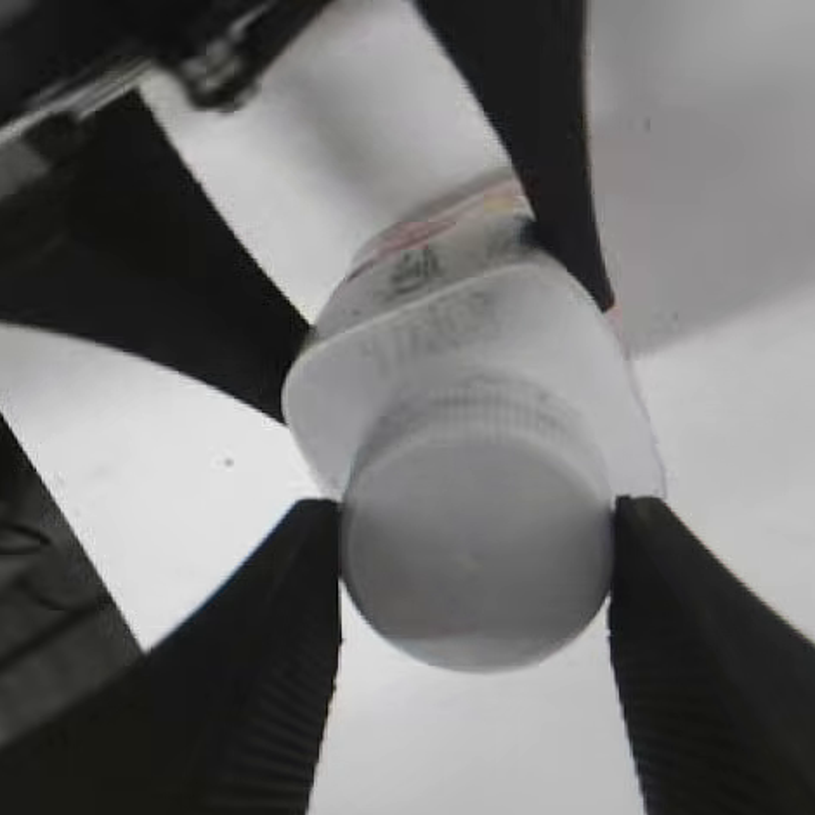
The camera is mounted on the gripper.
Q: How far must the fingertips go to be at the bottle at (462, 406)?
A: Estimated at 2.4 centimetres.
